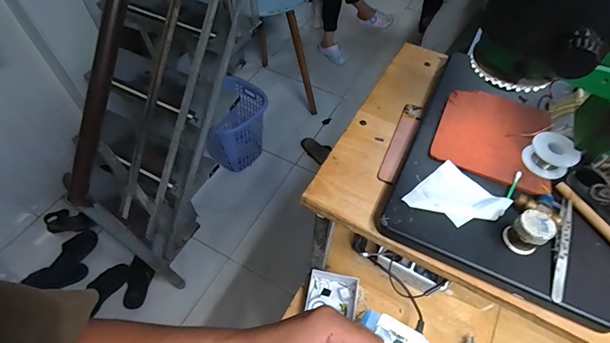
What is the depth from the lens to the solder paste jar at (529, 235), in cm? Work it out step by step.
Edges: (508, 249), (549, 216)
Physical size parallel to the image plane ≈ 5.7 cm
Apparent size = √((549 − 508)² + (249 − 216)²) = 53 px
Focal length ≈ 350 px
Distance from the camera = focal length × physical size / apparent size = 350 × 5.7 / 53 = 37.6 cm
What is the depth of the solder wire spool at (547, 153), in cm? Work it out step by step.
Edges: (532, 173), (567, 137)
Physical size parallel to the image plane ≈ 6.4 cm
Apparent size = √((567 − 532)² + (173 − 137)²) = 50 px
Distance from the camera = focal length × physical size / apparent size = 350 × 6.4 / 50 = 44.8 cm
